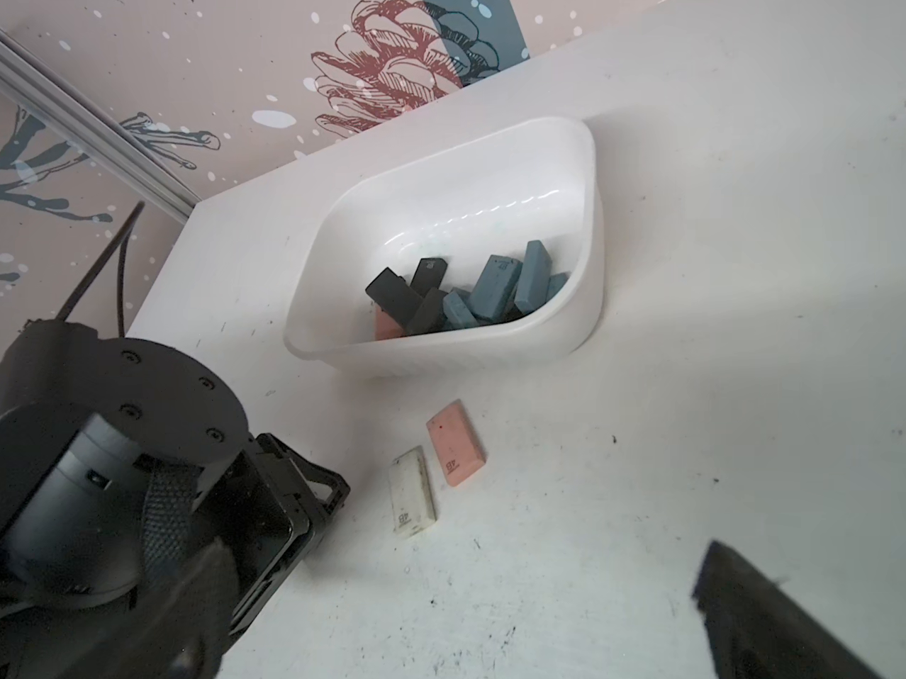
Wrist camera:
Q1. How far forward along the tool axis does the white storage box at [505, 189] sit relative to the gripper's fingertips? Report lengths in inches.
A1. About 12.6 inches.

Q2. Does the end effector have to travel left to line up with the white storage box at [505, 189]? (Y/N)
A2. N.

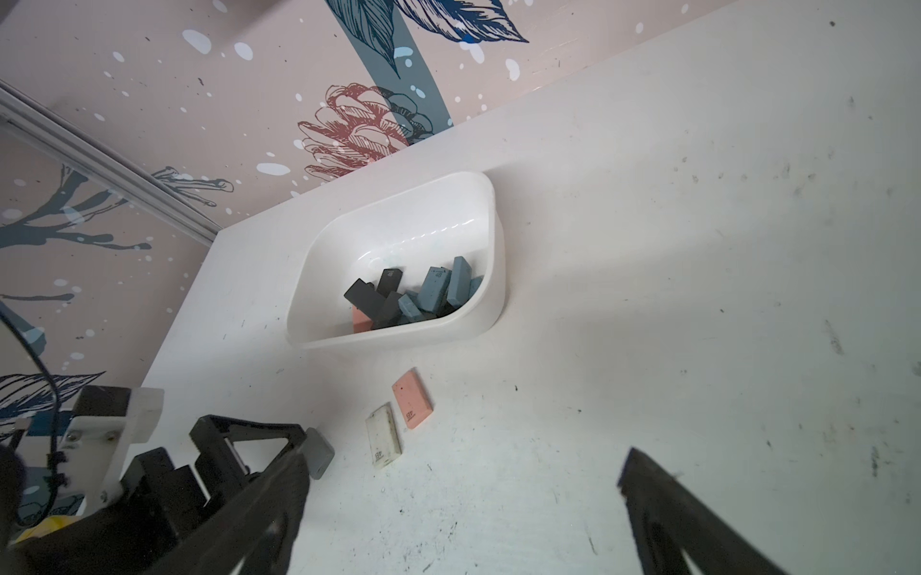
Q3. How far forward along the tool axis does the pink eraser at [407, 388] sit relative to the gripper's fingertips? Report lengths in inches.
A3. About 6.8 inches.

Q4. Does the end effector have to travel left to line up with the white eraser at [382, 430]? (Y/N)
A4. Y.

